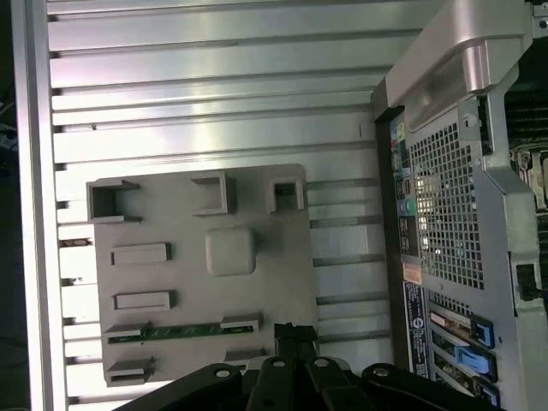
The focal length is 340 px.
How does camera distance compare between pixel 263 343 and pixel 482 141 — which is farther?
pixel 263 343

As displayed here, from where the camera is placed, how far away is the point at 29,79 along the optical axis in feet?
1.15

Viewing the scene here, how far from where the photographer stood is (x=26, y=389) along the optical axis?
113.5 cm

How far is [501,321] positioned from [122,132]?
0.36 metres

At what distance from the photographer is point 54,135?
350mm

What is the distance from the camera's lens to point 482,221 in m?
0.20

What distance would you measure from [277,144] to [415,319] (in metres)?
0.22

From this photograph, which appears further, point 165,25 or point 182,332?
point 165,25

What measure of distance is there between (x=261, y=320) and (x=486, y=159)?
242 millimetres

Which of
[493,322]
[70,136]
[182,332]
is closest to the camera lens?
[493,322]

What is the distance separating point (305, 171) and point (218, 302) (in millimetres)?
159

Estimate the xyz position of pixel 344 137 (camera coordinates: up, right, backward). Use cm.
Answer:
(7.7, 7.6, -35.6)

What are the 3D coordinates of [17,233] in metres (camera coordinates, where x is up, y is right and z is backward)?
(-0.078, -0.873, -1.149)

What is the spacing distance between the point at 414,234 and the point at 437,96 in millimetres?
120

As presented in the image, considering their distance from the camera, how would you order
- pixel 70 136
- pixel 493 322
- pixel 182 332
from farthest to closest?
pixel 70 136 → pixel 182 332 → pixel 493 322

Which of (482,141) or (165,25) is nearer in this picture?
(482,141)

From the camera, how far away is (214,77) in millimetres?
357

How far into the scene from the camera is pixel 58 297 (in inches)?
13.52

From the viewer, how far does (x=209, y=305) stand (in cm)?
33.9

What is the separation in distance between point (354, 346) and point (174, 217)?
0.744 ft

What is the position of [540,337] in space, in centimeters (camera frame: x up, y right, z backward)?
(-6.9, 14.6, -18.2)

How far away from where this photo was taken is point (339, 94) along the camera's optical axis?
0.36m

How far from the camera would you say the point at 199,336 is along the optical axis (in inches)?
12.47
